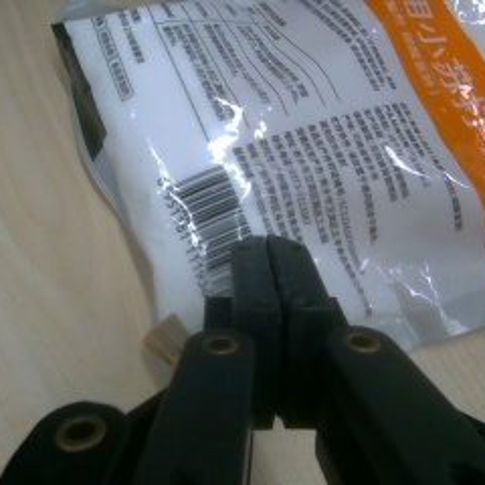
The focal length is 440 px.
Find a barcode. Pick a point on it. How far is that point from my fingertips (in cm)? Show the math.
Where the fingertips would meet: at (260, 268), depth ≈ 11.2 cm
Barcode: at (215, 227), depth ≈ 12.4 cm
Ahead = object depth - fingertip depth = 12.4 - 11.2 = 1.2 cm
Right of the fingertips ≈ -1.2 cm
Down from the fingertips ≈ -1.1 cm
Straight-line distance = √(ahead² + right² + down²) = √(1.2² + (-1.2)² + (-1.1)²) = 2.0 cm
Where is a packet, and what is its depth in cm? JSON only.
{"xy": [483, 207], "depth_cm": 13.6}
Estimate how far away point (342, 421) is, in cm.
6.6
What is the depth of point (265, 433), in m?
0.120
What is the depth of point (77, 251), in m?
0.138
